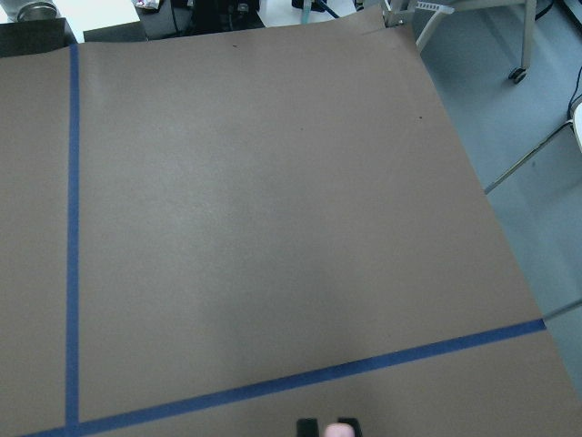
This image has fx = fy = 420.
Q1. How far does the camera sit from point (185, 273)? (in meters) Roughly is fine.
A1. 0.38

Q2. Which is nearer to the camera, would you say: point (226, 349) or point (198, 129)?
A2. point (226, 349)

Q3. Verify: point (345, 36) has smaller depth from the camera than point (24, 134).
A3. no

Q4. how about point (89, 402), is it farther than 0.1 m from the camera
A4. yes

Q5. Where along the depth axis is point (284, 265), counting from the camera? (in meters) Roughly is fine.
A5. 0.38

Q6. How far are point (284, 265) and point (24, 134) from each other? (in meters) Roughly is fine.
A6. 0.30

